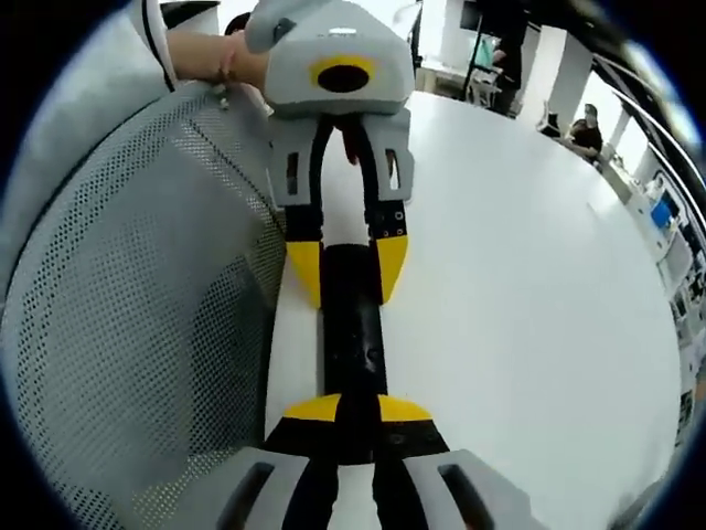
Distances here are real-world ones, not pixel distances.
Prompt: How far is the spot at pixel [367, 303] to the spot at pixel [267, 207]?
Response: 5.2 inches

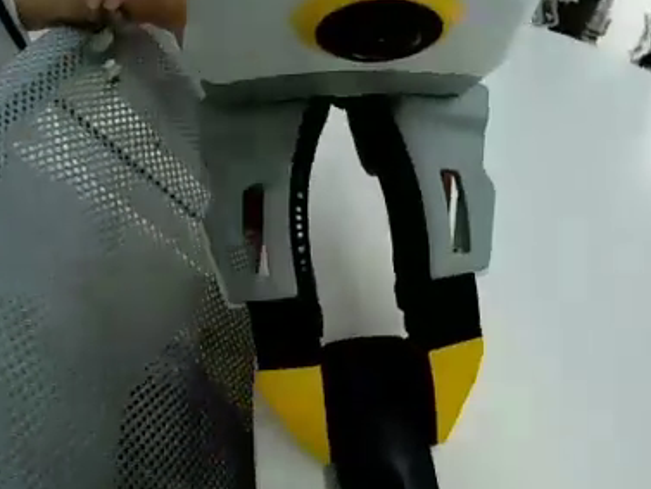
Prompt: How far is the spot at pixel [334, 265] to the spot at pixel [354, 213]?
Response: 1.5 inches

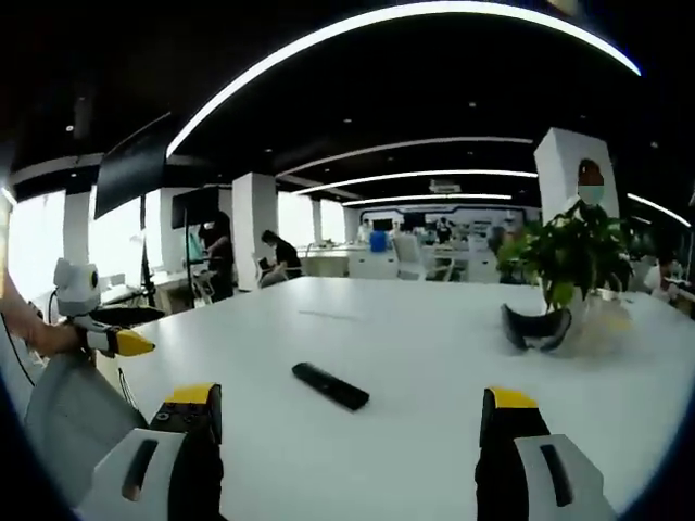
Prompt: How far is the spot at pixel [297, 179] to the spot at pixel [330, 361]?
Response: 183.1 inches

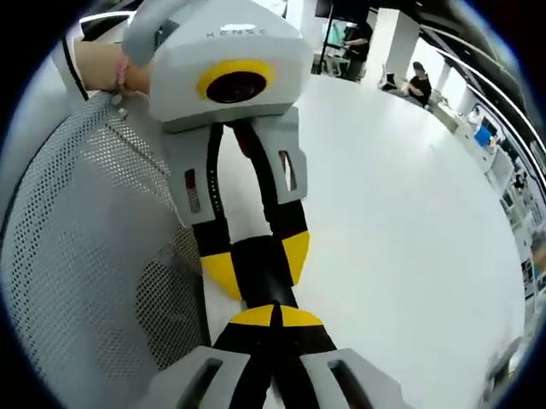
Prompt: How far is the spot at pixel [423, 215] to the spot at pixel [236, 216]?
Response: 10.2 inches

